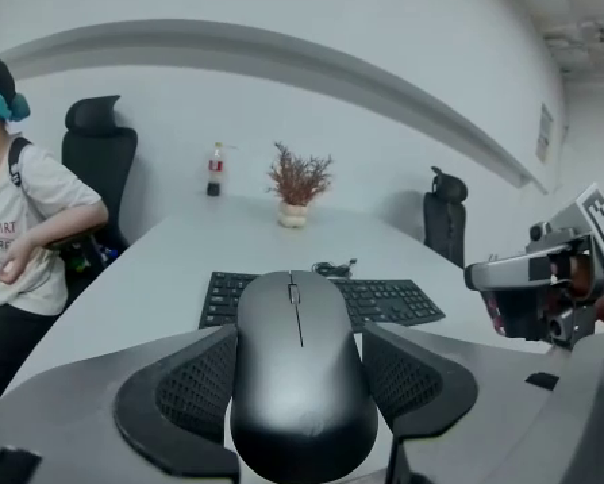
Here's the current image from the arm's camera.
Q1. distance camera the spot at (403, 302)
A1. Approximately 377 millimeters.

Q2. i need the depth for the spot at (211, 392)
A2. About 66 millimeters.

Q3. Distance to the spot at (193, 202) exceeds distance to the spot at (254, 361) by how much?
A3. 654 millimeters behind.

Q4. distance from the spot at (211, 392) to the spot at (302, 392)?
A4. ~36 millimeters

